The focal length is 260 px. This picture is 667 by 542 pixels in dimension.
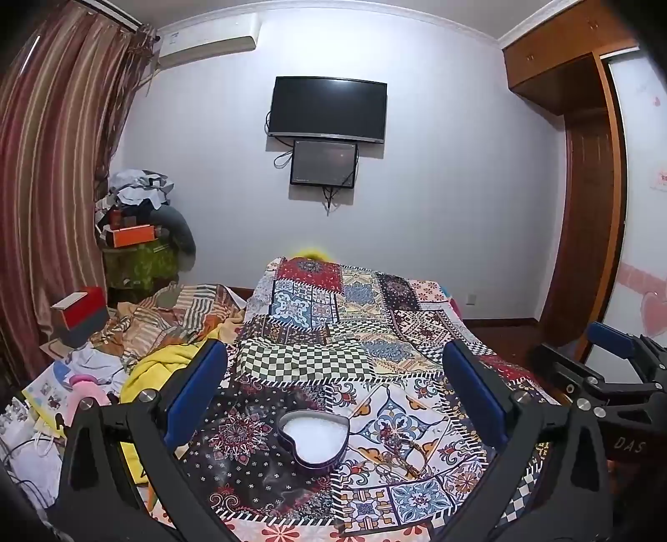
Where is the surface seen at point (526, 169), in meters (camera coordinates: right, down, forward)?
(1.562, -0.805, 1.537)

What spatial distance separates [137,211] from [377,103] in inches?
64.93

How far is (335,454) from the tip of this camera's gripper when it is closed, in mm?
240

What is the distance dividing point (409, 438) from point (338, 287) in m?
0.656

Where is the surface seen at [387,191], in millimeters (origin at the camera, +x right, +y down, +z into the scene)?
(341, -501, 1599)

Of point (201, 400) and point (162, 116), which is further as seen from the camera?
point (162, 116)

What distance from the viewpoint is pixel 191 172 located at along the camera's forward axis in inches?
59.70

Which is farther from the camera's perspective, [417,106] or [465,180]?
[465,180]

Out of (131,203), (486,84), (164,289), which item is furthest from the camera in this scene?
(486,84)

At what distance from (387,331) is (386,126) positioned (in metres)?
1.377

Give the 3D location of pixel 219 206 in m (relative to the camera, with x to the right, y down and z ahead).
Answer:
(-0.789, -0.428, 1.594)

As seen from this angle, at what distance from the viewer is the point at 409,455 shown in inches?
11.18

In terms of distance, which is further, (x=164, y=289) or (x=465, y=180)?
(x=465, y=180)

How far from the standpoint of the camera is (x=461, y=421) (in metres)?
0.319

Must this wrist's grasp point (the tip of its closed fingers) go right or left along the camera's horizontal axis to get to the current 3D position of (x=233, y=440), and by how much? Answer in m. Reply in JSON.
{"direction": "left", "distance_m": 0.137}

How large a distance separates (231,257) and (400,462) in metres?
1.682

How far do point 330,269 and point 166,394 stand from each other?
3.091 ft

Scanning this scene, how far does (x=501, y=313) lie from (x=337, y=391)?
6.861 feet

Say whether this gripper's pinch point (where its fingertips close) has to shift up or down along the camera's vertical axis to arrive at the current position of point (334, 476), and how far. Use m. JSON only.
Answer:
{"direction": "down", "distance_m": 0.227}

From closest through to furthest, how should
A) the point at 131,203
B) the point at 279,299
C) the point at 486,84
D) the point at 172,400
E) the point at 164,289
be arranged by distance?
1. the point at 172,400
2. the point at 279,299
3. the point at 164,289
4. the point at 131,203
5. the point at 486,84

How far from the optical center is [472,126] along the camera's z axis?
146.3cm

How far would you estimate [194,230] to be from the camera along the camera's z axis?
5.351 feet

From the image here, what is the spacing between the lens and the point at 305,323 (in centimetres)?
74.2

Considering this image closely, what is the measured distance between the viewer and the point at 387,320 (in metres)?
0.811

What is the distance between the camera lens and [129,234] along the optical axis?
1.143m

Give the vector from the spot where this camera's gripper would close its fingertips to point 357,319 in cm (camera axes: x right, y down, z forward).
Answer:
(7.2, 12.2, 65.8)

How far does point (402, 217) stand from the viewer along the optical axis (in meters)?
1.645
